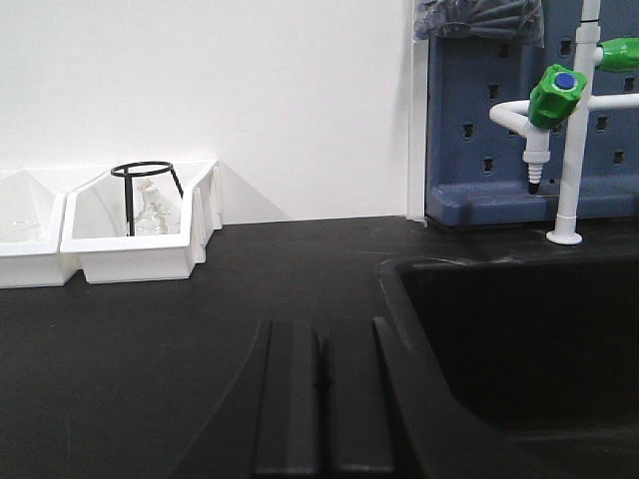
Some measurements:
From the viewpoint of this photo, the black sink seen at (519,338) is 0.654 meters away.
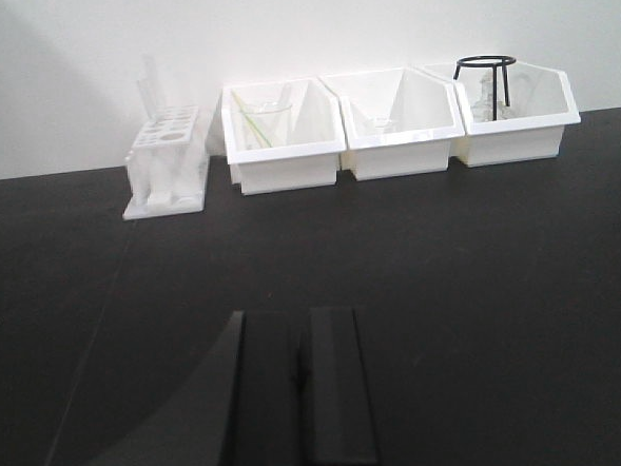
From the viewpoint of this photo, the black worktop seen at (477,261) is 0.494 meters away.
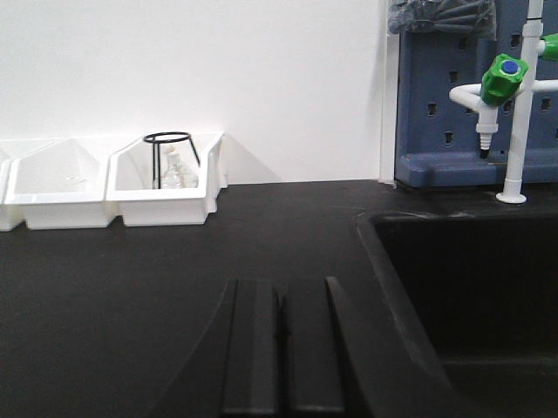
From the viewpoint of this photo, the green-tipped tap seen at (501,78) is 0.475 meters away.
